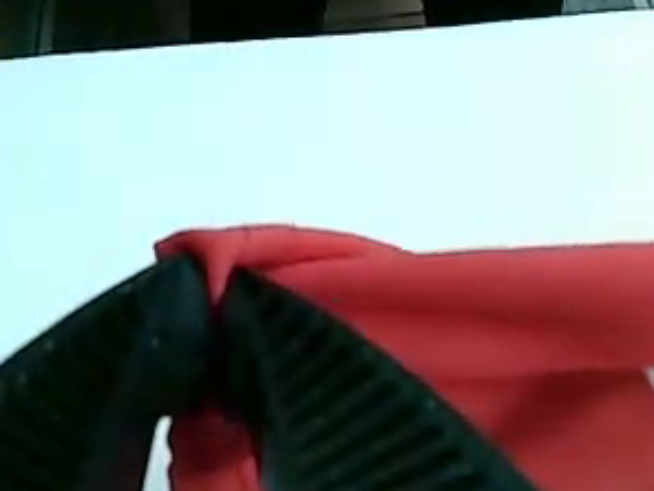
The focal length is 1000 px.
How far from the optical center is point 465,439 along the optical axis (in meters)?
0.101

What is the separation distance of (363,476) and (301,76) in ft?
1.657

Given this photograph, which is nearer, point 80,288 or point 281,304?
point 281,304

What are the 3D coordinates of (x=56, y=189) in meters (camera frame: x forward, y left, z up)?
(0.537, 0.148, 0.030)

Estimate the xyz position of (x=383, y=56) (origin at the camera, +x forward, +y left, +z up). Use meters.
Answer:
(0.597, -0.034, 0.114)

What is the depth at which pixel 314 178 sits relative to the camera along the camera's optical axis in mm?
540

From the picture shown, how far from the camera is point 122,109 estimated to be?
57.3cm

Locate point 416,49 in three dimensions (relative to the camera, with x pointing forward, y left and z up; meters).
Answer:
(0.600, -0.054, 0.118)

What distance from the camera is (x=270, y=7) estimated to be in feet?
3.546

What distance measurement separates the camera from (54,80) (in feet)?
1.930

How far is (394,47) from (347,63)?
31 mm

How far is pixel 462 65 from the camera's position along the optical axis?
23.26 inches

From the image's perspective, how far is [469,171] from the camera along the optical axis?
21.25 inches

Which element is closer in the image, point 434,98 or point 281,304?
point 281,304

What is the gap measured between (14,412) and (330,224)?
421 millimetres

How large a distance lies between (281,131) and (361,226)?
0.081 metres

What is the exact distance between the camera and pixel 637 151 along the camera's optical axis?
1.793ft

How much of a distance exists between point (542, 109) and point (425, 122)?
0.217 ft

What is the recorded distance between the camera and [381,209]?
20.71 inches

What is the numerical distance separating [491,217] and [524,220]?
0.017 m
